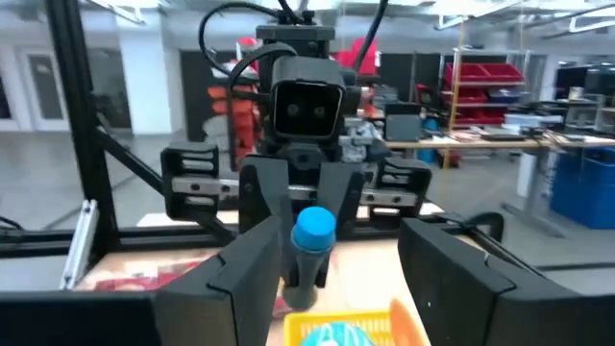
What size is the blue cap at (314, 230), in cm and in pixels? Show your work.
Real size ≈ 1.8 cm
Endpoints: (314, 207), (314, 250)
Size in pixels = 250 − 207 = 43 px
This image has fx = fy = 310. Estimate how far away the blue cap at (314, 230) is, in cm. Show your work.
Distance = focal length × real size ÷ size in pixels = 310 × 1.8 ÷ 43 = 13.0 cm
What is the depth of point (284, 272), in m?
0.14
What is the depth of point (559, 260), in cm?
205.5
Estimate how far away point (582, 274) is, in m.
1.92
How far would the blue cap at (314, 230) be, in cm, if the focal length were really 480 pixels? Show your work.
Distance = focal length × real size ÷ size in pixels = 480 × 1.8 ÷ 43 = 20.1 cm
